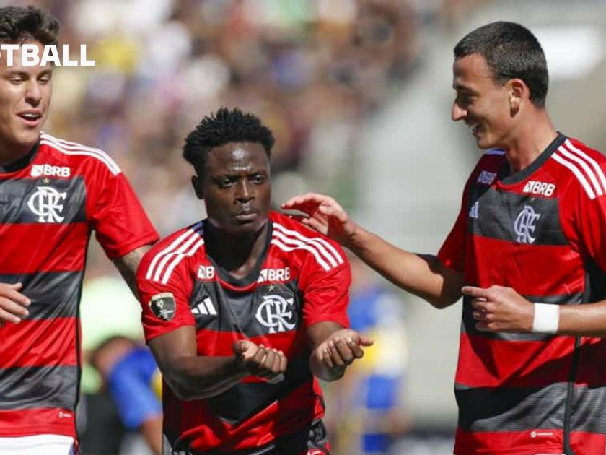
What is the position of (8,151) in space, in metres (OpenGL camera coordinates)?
(-1.38, 0.36, -14.84)

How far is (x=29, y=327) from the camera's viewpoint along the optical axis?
1448 centimetres

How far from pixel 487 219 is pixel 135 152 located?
24.0 m

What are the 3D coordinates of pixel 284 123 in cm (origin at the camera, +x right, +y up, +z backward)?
(-21, 119, -3641)

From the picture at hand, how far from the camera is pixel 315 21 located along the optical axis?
39.5 m

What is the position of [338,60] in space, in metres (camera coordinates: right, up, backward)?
(0.42, 1.99, -37.82)

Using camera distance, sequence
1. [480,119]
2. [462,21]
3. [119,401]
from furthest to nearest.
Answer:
1. [462,21]
2. [119,401]
3. [480,119]

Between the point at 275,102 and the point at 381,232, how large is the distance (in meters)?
3.94

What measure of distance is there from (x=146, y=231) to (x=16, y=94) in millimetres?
926

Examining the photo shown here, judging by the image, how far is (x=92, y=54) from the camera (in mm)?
41409

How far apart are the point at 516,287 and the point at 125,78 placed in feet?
90.4

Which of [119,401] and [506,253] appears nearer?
[506,253]

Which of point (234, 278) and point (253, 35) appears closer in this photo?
point (234, 278)

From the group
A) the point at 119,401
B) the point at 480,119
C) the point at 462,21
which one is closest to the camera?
the point at 480,119

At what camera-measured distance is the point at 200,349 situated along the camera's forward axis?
13777 millimetres

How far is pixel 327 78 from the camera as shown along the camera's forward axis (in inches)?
1468

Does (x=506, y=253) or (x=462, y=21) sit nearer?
(x=506, y=253)

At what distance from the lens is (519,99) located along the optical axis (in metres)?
13.5

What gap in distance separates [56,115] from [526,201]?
27.3 m

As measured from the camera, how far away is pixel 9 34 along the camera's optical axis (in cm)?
1463

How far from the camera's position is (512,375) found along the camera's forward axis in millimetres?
13456

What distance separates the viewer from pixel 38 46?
48.7ft

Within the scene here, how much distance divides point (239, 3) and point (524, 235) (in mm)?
27034
